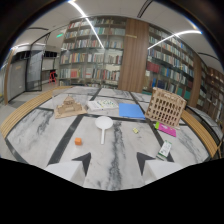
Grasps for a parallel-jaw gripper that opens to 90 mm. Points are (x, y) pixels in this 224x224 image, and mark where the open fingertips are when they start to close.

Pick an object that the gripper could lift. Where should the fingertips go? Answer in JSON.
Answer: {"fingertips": [[74, 144], [83, 140]]}

